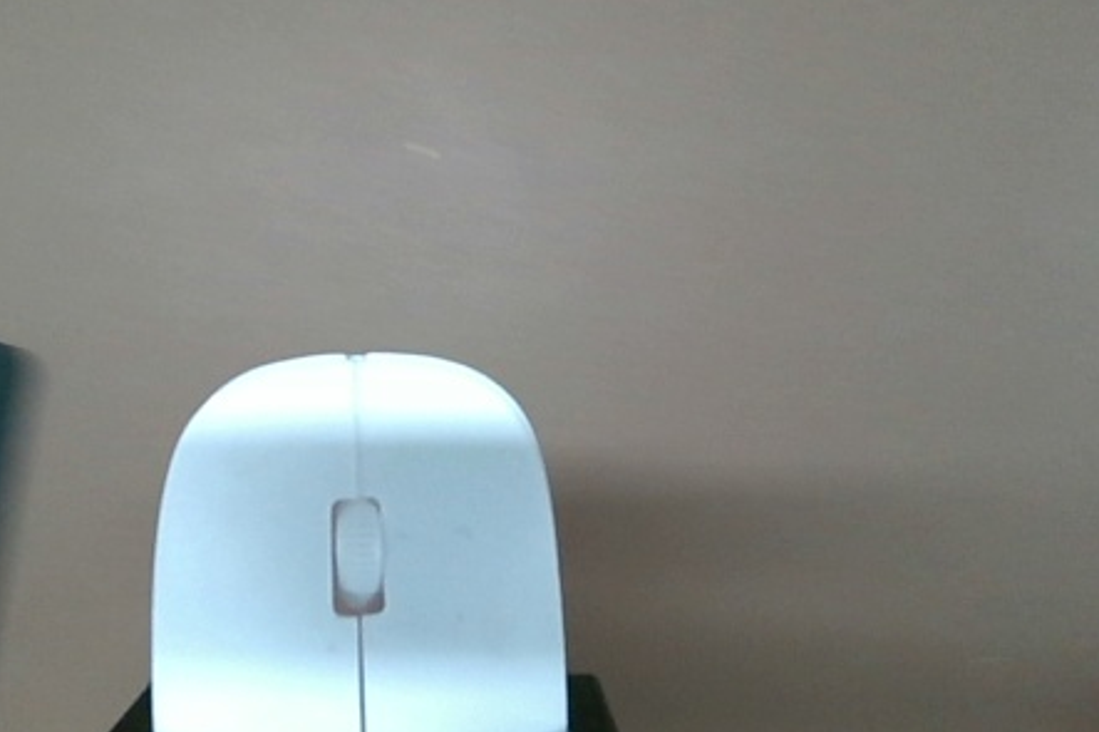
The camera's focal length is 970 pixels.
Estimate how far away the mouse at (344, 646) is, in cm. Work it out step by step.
True size ≈ 5.7 cm
Edges: (155, 646), (561, 646)
Apparent size = 561 - 155 = 406 px
Depth = focal length × true size / apparent size = 970 × 5.7 / 406 = 13.6 cm
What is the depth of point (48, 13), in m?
0.351
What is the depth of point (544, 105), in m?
0.344
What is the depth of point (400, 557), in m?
0.135
